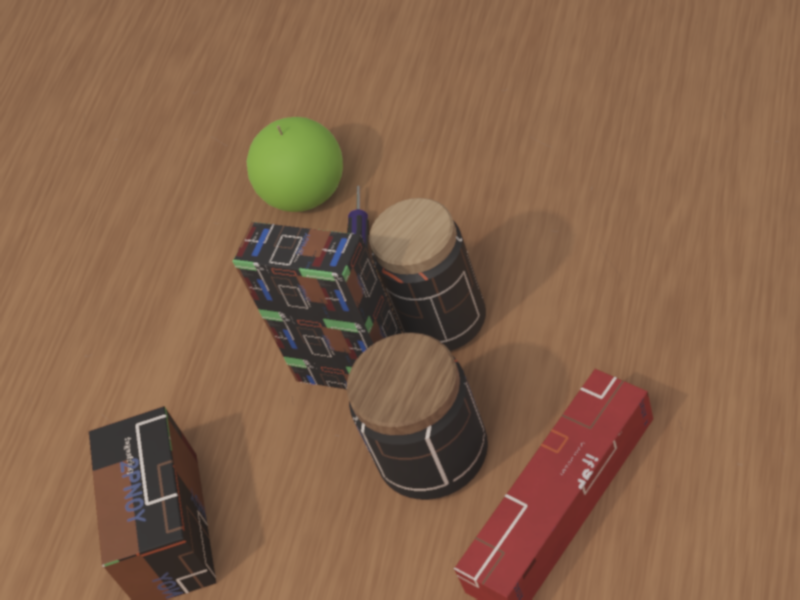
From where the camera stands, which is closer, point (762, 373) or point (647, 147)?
point (762, 373)

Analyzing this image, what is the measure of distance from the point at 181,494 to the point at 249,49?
546 millimetres

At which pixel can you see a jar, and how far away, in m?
(417, 416), 1.063 m

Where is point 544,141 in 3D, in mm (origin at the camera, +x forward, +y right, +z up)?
(1335, 127, 139)

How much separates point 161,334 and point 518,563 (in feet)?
1.36

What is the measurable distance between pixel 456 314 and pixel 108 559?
32.2 centimetres

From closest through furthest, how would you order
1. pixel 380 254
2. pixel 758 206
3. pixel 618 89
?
pixel 380 254
pixel 758 206
pixel 618 89

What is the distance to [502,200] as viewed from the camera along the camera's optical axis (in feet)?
4.28

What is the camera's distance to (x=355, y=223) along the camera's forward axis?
1306mm

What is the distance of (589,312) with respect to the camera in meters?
1.21

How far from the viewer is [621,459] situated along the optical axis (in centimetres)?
111.4

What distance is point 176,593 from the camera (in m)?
1.14

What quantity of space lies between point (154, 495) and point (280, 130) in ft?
1.16

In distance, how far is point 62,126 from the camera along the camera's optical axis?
1.50 m

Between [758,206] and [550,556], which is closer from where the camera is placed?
[550,556]

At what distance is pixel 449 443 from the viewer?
3.580 feet

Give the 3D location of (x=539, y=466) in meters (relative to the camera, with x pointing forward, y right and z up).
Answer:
(1.091, 0.100, -0.119)

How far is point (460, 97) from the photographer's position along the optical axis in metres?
1.39
